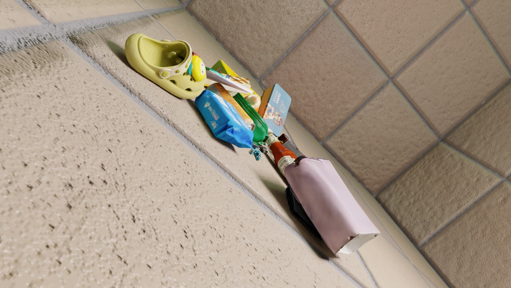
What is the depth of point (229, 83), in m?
1.048
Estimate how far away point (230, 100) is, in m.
0.848
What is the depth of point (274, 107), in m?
1.132
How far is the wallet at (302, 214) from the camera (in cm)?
80.4
